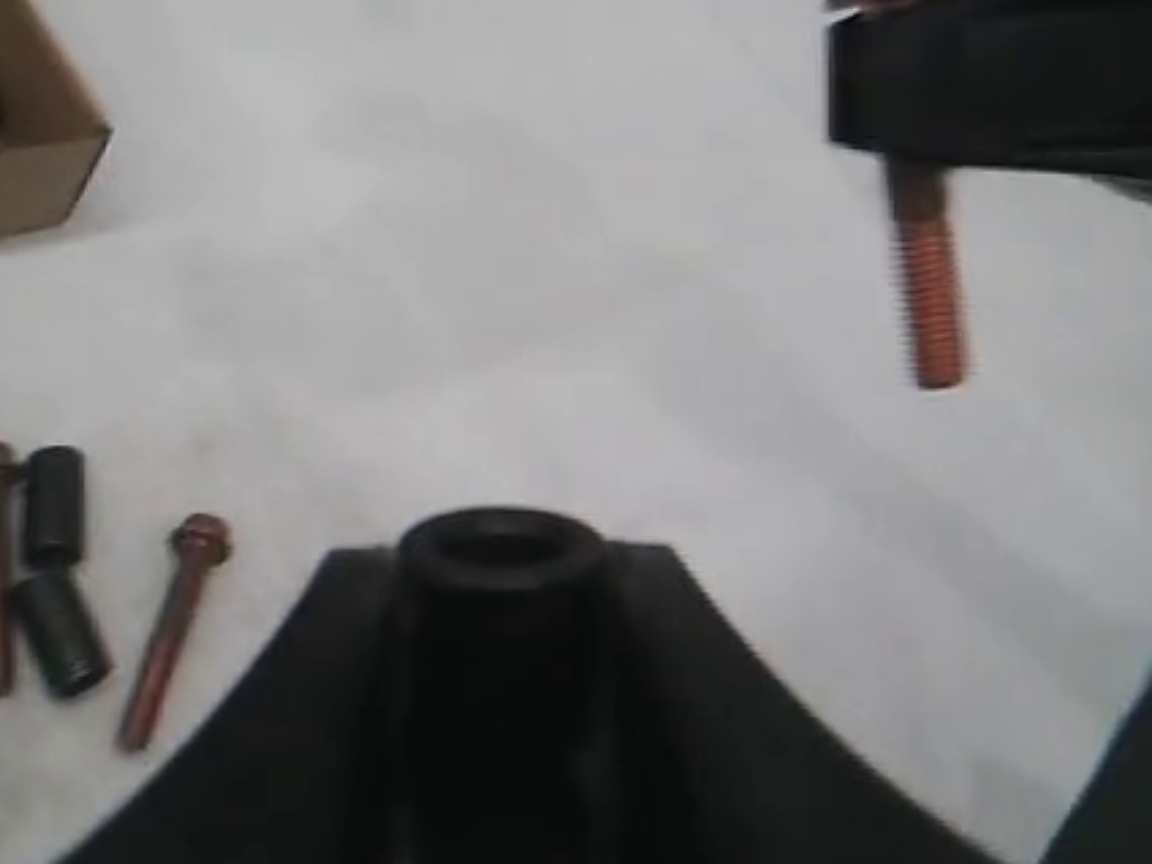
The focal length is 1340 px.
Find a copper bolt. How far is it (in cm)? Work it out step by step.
Location: (202, 536)
Opposite edges: (148, 743), (207, 514)
Size in the image = √((207 − 148)² + (743 − 514)²) = 236 px
Physical size ≈ 7.4 cm
Distance from the camera = focal length × physical size / size in the image = 1340 × 7.4 / 236 = 42.0 cm
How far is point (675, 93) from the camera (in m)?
0.806
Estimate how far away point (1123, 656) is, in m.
0.664
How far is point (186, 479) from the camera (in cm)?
46.2
